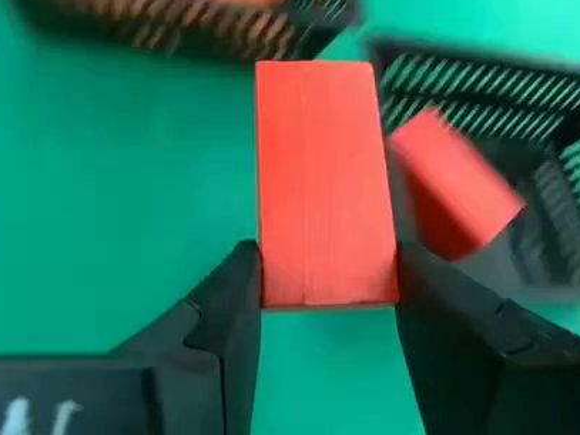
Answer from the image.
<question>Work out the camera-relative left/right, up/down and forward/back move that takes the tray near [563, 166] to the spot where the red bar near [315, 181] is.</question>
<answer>Left: 14.1 centimeters / down: 0.8 centimeters / back: 13.9 centimeters.</answer>
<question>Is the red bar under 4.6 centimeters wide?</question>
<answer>Yes.</answer>
